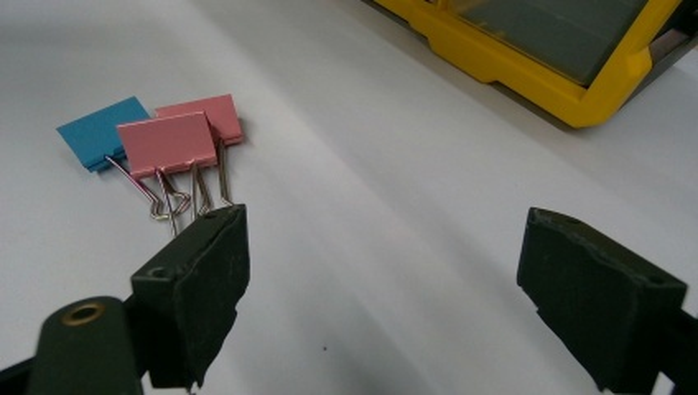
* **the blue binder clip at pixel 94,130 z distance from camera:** 187 mm
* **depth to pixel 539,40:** 222 mm
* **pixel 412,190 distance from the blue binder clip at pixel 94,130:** 171 mm
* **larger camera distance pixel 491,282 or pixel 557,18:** pixel 557,18
